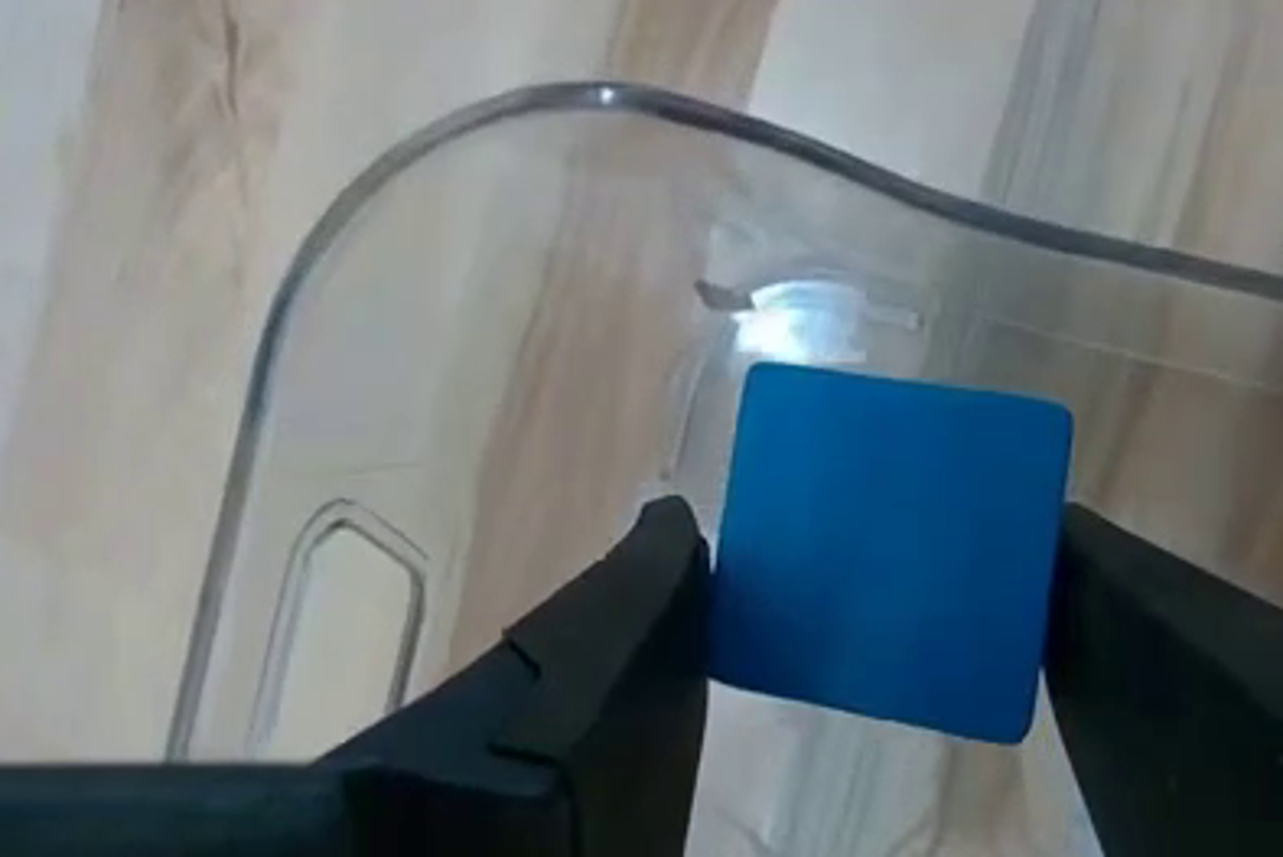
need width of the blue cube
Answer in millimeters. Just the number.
30
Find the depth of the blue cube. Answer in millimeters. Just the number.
96
